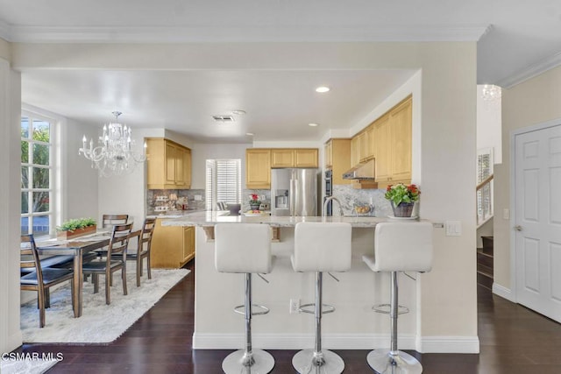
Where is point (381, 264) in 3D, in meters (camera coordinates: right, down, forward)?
(0.72, 0.55, 2.06)

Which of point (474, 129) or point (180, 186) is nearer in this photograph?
point (474, 129)

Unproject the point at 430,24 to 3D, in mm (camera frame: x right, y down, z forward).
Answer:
(1197, -1291, 2314)

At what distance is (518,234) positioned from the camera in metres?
3.42

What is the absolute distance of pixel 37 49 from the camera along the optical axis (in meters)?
2.43

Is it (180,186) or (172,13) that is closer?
(172,13)

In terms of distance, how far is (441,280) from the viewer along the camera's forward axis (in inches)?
94.4

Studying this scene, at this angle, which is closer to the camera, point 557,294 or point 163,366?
point 163,366

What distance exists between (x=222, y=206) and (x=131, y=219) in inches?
71.7

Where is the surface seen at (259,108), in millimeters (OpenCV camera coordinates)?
(-260, -997, 3674)

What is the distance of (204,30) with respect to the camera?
237cm

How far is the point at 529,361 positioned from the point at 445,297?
740 millimetres

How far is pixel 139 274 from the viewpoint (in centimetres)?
405

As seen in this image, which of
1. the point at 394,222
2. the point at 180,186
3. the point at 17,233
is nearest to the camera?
the point at 394,222

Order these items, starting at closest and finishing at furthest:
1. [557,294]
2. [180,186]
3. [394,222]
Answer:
[394,222] → [557,294] → [180,186]

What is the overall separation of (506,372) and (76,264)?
3876 mm

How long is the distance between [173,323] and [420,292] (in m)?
2.36

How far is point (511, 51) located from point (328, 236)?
2.59 metres

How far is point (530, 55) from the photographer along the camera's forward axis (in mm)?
2875

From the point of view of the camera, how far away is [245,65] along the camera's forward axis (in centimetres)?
244

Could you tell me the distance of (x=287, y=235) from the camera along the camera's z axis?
254 centimetres

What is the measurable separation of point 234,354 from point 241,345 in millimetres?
144

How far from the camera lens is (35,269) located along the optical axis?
3.02m
